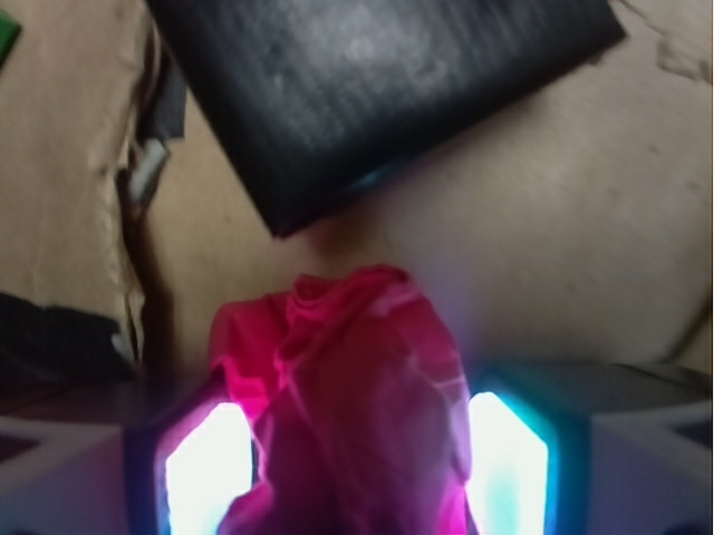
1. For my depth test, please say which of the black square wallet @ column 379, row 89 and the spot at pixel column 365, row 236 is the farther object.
The spot at pixel column 365, row 236
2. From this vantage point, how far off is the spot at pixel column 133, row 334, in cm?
~6.5 centimeters
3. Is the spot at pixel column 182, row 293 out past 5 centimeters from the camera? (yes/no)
Yes
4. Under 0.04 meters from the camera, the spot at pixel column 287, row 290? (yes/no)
No
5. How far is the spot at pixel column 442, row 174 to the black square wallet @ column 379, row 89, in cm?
~2.7 centimeters
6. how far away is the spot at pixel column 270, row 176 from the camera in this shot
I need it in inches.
~1.7 inches
